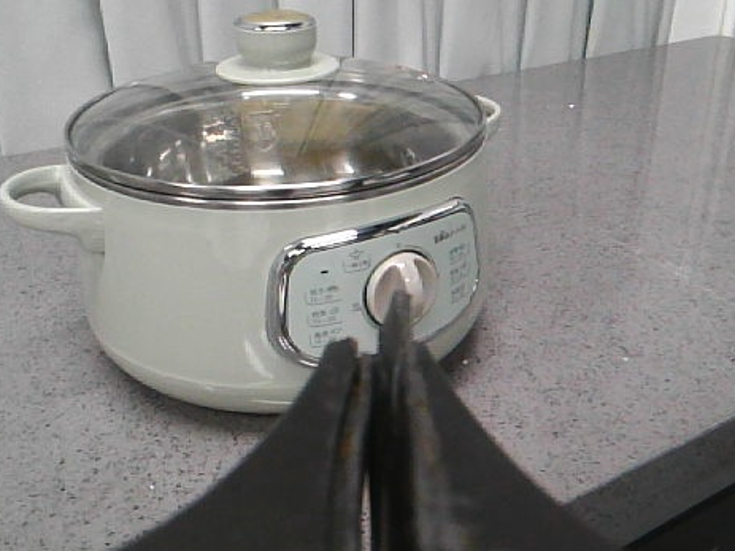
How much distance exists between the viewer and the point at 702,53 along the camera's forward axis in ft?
3.732

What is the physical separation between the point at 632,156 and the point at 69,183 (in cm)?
55.8

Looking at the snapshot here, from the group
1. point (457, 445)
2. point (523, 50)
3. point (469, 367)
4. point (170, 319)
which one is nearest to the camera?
point (457, 445)

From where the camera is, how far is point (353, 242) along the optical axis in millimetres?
367

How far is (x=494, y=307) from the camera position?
52.7 centimetres

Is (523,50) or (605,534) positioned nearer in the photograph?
(605,534)

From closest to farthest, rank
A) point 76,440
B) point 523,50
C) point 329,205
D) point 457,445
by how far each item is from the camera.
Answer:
1. point 457,445
2. point 329,205
3. point 76,440
4. point 523,50

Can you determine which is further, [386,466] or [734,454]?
[734,454]

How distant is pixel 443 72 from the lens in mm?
1018

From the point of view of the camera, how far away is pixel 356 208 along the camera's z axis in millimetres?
365

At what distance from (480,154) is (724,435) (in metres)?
0.201

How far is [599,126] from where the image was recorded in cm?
85.5

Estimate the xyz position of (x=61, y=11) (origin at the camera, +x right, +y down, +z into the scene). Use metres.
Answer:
(-0.303, -0.261, 0.766)

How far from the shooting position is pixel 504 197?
2.255 ft

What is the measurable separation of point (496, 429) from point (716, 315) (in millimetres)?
192

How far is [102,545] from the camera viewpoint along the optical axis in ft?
1.193

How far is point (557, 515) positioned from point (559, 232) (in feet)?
1.873

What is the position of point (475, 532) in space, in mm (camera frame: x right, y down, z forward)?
(9, 22, 69)

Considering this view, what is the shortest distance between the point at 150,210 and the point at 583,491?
246 millimetres

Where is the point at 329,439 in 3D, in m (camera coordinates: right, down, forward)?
(-0.004, 0.019, 0.090)

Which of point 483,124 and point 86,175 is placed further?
point 483,124

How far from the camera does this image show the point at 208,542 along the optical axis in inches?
2.60

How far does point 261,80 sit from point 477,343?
8.19 inches
